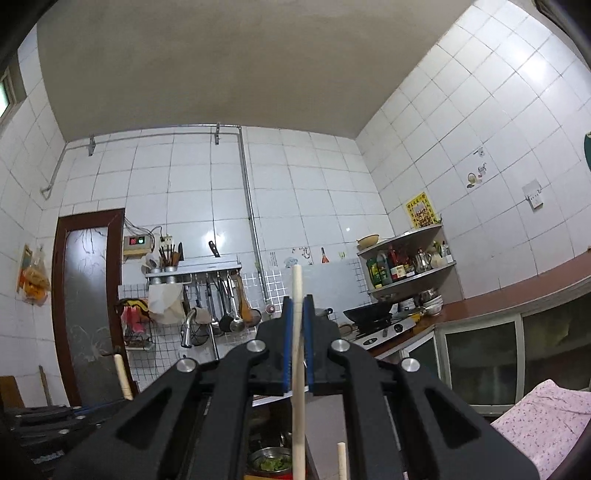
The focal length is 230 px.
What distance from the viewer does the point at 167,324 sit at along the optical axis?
3.326 ft

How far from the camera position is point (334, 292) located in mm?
1591

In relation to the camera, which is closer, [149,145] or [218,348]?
[218,348]

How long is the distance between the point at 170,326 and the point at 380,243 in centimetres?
154.4

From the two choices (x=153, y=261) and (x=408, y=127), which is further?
(x=408, y=127)

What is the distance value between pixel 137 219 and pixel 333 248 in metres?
1.441

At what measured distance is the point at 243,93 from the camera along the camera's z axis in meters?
1.523

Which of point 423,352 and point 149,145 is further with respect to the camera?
point 149,145

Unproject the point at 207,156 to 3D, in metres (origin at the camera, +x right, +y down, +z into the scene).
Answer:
(-0.706, -0.685, 1.621)

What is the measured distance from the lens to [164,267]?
1151 millimetres

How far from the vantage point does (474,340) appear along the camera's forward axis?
0.843 metres

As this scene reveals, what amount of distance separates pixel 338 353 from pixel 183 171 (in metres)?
1.756

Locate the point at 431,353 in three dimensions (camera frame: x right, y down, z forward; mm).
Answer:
(765, 626, 1008)

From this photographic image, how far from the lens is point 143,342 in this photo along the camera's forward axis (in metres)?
0.886

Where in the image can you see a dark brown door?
[89,307]

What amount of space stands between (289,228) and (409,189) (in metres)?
1.141

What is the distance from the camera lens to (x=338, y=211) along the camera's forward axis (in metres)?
1.893

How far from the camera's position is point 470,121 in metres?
1.140
